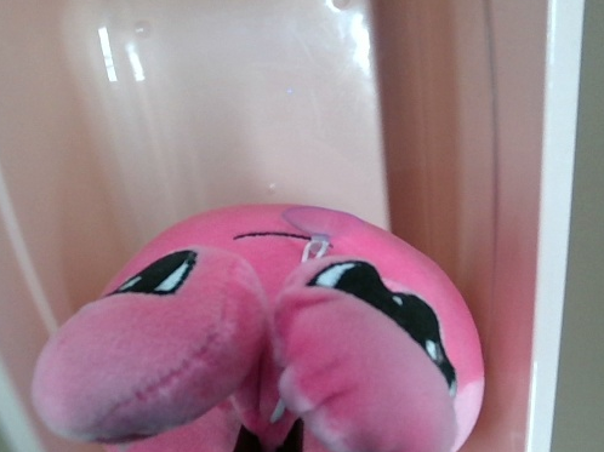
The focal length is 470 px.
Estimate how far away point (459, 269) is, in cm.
26.4
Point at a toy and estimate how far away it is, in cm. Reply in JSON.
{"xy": [260, 318], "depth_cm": 12.2}
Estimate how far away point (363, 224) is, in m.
0.16
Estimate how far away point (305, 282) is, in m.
0.13
